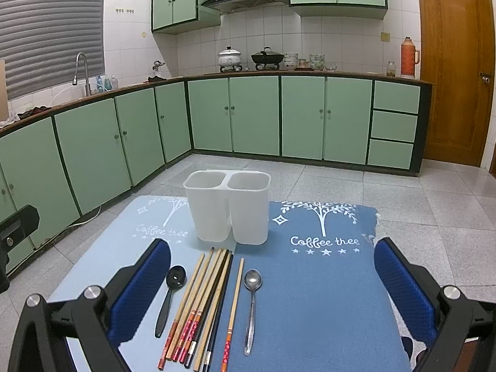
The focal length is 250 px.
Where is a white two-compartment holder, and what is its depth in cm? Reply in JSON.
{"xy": [228, 206], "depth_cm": 43.3}
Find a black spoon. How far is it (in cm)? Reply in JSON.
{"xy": [173, 286], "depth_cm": 34.4}
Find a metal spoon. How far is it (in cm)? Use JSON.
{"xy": [251, 306], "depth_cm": 32.4}
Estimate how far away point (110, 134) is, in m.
1.42
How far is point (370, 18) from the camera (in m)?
1.85
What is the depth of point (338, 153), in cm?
197.5
